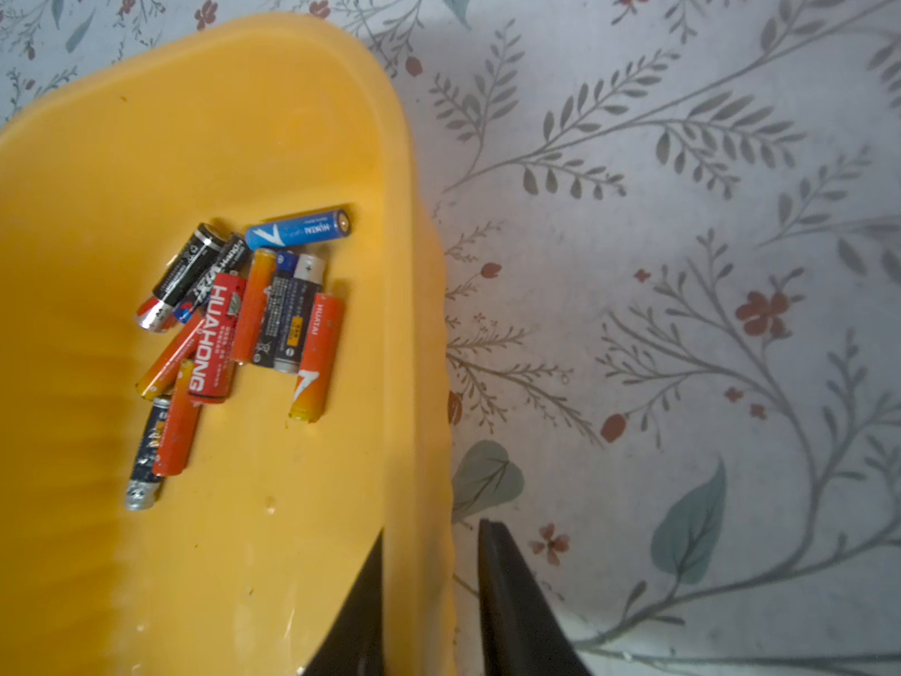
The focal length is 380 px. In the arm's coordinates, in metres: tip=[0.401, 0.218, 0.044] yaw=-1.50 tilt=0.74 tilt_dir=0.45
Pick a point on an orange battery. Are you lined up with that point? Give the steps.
Orange battery: pixel (325, 318)
Where the gripper would land, going straight down: (445, 546)
Error right in the picture ~ -0.051 m
Error up in the picture ~ 0.063 m
Picture right, in the arm's axes = (cos(yaw), sin(yaw)) = (cos(-1.50), sin(-1.50)) = (0.071, -0.997)
Picture up, in the arm's axes = (-sin(yaw), cos(yaw)) = (0.997, 0.071)
Move = error right * picture right + error up * picture up = -0.051 * (0.071, -0.997) + 0.063 * (0.997, 0.071) = (0.059, 0.055) m
Goal = tip + move = (0.401, 0.218) + (0.059, 0.055) = (0.460, 0.273) m
Distance to move = sqrt(0.059**2 + 0.055**2) = 0.081 m
Lined up (within 0.02 m)? 0.081 >= 0.02, so no
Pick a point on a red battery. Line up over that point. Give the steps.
Red battery: pixel (213, 372)
Where the gripper would land, going straight down: (445, 546)
Error right in the picture ~ -0.098 m
Error up in the picture ~ 0.045 m
Picture right, in the arm's axes = (cos(yaw), sin(yaw)) = (cos(-1.50), sin(-1.50)) = (0.071, -0.997)
Picture up, in the arm's axes = (-sin(yaw), cos(yaw)) = (0.997, 0.071)
Move = error right * picture right + error up * picture up = -0.098 * (0.071, -0.997) + 0.045 * (0.997, 0.071) = (0.038, 0.101) m
Goal = tip + move = (0.401, 0.218) + (0.038, 0.101) = (0.439, 0.319) m
Distance to move = sqrt(0.038**2 + 0.101**2) = 0.108 m
Lined up already (within 0.02 m)? 0.108 >= 0.02, so no
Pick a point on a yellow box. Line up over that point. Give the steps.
Yellow box: pixel (250, 123)
Where the gripper would land, going straight down: (445, 546)
Error right in the picture ~ -0.064 m
Error up in the picture ~ 0.118 m
Picture right, in the arm's axes = (cos(yaw), sin(yaw)) = (cos(-1.50), sin(-1.50)) = (0.071, -0.997)
Picture up, in the arm's axes = (-sin(yaw), cos(yaw)) = (0.997, 0.071)
Move = error right * picture right + error up * picture up = -0.064 * (0.071, -0.997) + 0.118 * (0.997, 0.071) = (0.113, 0.072) m
Goal = tip + move = (0.401, 0.218) + (0.113, 0.072) = (0.514, 0.290) m
Distance to move = sqrt(0.113**2 + 0.072**2) = 0.134 m
Lined up already (within 0.02 m)? 0.134 >= 0.02, so no
